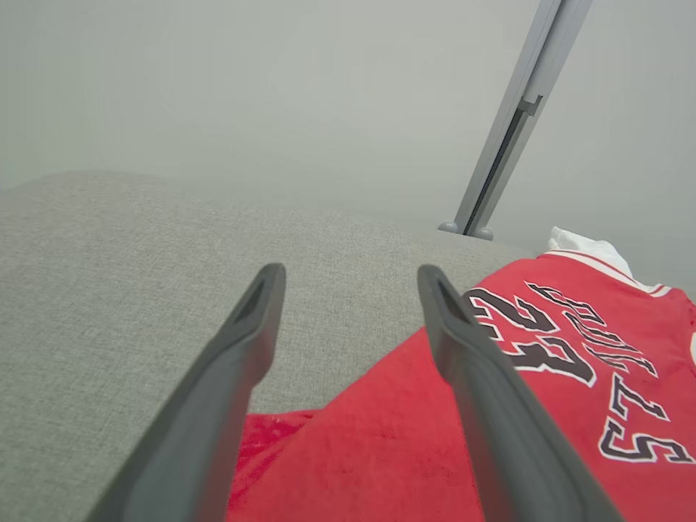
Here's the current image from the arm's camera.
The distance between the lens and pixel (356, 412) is 19 cm.
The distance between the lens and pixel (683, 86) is 53 cm.
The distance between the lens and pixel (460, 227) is 72 cm.
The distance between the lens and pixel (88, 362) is 20 cm.
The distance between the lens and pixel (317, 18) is 53 cm.
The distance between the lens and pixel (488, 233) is 72 cm.
